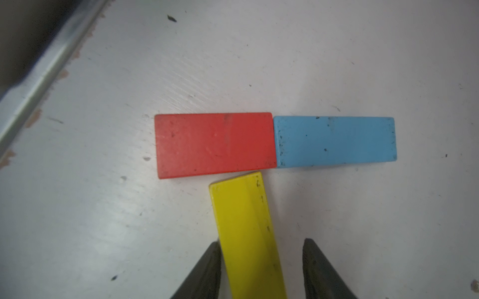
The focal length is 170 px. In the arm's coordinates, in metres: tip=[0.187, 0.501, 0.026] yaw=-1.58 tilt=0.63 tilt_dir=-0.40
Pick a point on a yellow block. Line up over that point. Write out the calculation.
Yellow block: pixel (244, 220)
Going straight down, the gripper lands at: (257, 251)
Error right in the picture ≈ -0.009 m
Error up in the picture ≈ 0.018 m
Picture right, in the arm's axes = (cos(yaw), sin(yaw)) = (cos(-1.58), sin(-1.58)) = (-0.009, -1.000)
Picture up, in the arm's axes = (-sin(yaw), cos(yaw)) = (1.000, -0.009)
Move = error right × picture right + error up × picture up = -0.009 × (-0.009, -1.000) + 0.018 × (1.000, -0.009) = (0.018, 0.009) m
Goal = tip + move = (0.187, 0.501) + (0.018, 0.009) = (0.205, 0.510) m
Length of the move = √(0.018² + 0.009²) = 0.02012 m
Lined up already (within 0.02 m)? 0.02012 ≥ 0.02, so no
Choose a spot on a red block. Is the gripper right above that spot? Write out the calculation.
Red block: pixel (214, 144)
Going straight down, the gripper lands at: (257, 251)
Error right in the picture ≈ -0.025 m
Error up in the picture ≈ 0.054 m
Picture right, in the arm's axes = (cos(yaw), sin(yaw)) = (cos(-1.58), sin(-1.58)) = (-0.009, -1.000)
Picture up, in the arm's axes = (-sin(yaw), cos(yaw)) = (1.000, -0.009)
Move = error right × picture right + error up × picture up = -0.025 × (-0.009, -1.000) + 0.054 × (1.000, -0.009) = (0.054, 0.025) m
Goal = tip + move = (0.187, 0.501) + (0.054, 0.025) = (0.241, 0.526) m
Length of the move = √(0.054² + 0.025²) = 0.060 m
Lined up (within 0.02 m)? 0.060 ≥ 0.02, so no
